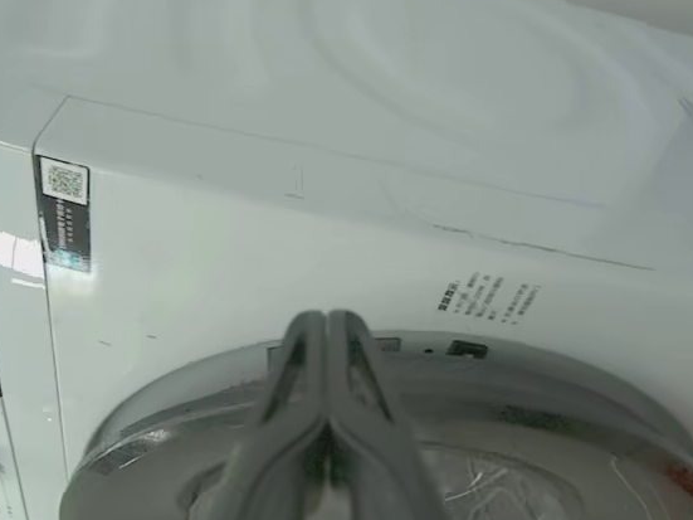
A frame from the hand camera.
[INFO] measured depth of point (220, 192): 302 mm.
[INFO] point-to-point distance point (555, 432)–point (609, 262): 95 mm.
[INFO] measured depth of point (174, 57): 406 mm.
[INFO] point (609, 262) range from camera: 339 mm.
